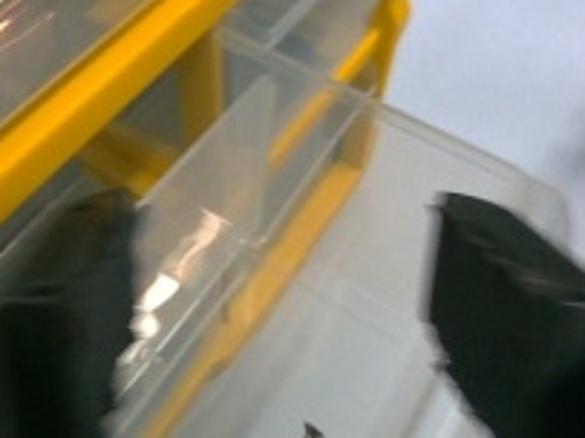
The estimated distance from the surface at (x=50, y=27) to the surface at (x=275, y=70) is 6 centimetres.
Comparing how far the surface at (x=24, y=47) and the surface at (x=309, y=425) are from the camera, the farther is the surface at (x=309, y=425).
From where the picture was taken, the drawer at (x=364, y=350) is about 33 centimetres away.
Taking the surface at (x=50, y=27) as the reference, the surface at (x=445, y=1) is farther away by 38 centimetres.
